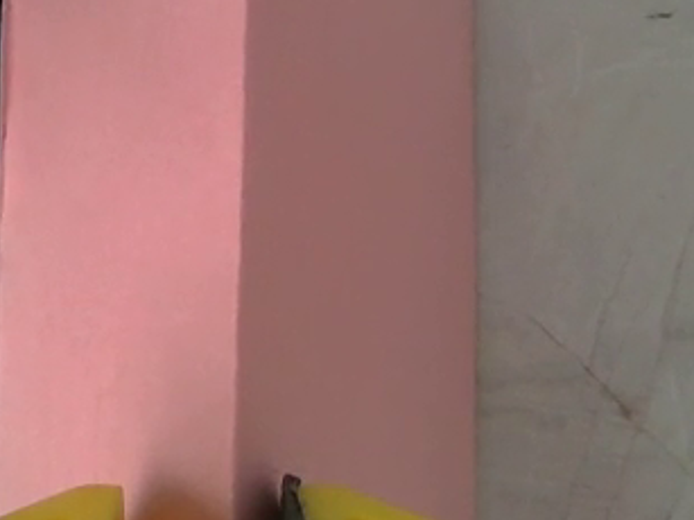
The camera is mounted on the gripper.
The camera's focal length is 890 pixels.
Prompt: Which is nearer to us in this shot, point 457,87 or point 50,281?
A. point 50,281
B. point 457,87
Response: A.

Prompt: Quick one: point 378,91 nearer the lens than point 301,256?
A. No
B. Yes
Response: A.

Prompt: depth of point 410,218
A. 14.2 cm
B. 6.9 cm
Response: A.

